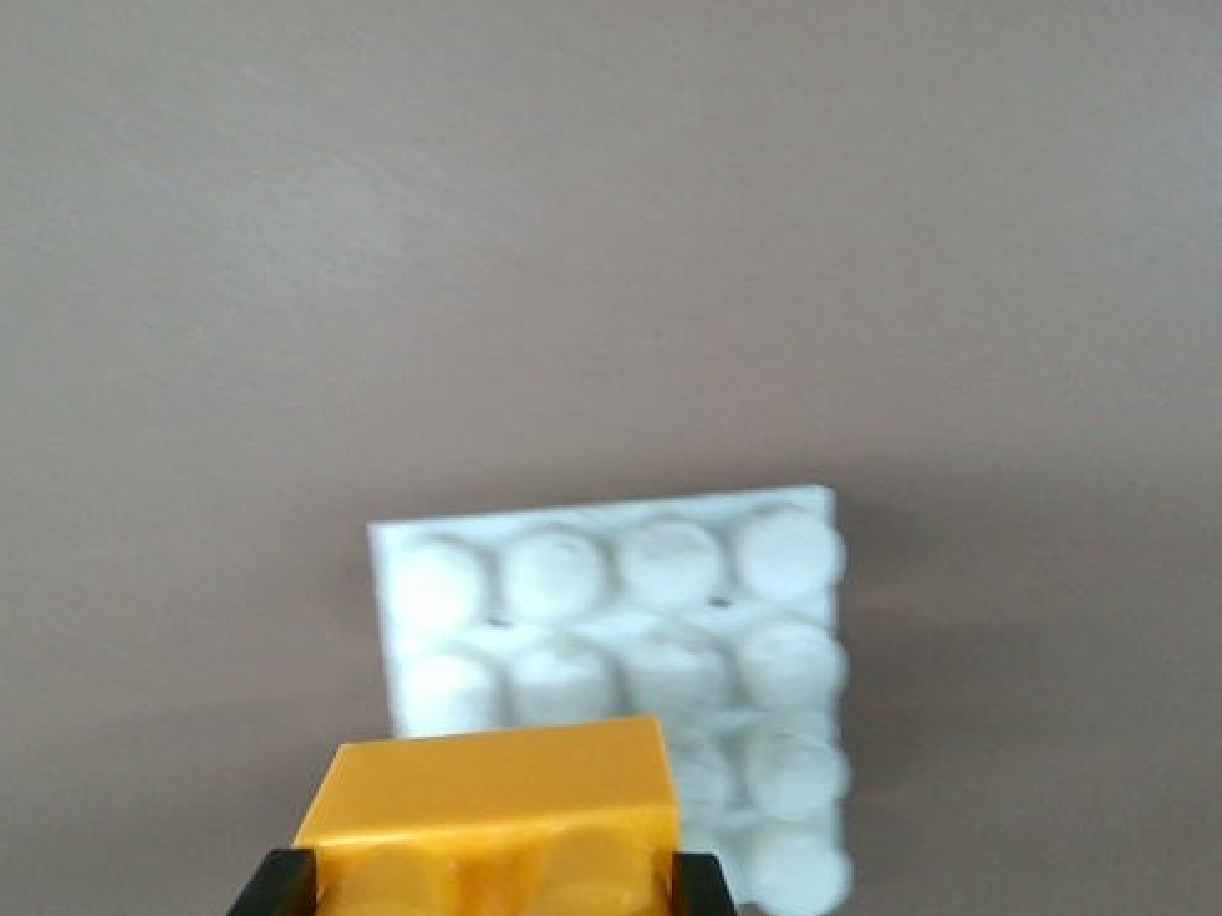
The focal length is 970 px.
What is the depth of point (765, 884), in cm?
26.1
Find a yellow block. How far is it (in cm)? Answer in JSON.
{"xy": [486, 859], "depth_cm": 15.5}
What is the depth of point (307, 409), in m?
0.27
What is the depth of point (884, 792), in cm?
29.8
